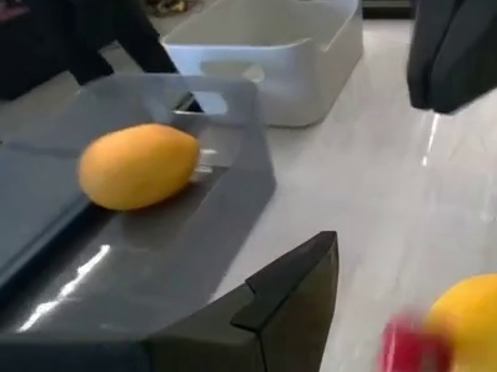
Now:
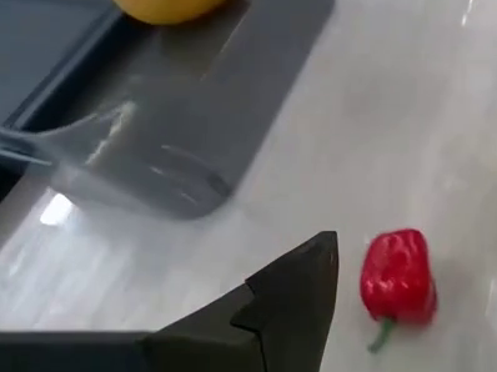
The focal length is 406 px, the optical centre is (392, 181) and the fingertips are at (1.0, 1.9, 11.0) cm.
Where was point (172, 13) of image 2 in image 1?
[134, 201]
